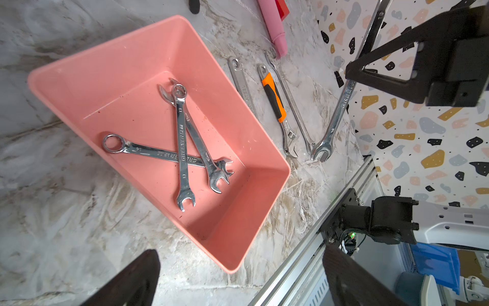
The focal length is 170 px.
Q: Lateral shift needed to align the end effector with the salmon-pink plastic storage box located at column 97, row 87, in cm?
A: 14.6 cm left.
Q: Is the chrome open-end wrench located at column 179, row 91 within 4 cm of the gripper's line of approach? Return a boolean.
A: False
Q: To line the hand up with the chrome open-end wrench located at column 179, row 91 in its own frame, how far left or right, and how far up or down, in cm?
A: 9.1 cm left, 5.7 cm up.
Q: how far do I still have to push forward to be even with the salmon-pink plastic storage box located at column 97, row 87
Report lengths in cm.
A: 12.4 cm.
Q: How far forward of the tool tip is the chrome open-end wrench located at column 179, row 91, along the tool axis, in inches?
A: 7.9 in.
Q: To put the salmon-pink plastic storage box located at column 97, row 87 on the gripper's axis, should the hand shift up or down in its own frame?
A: Up.
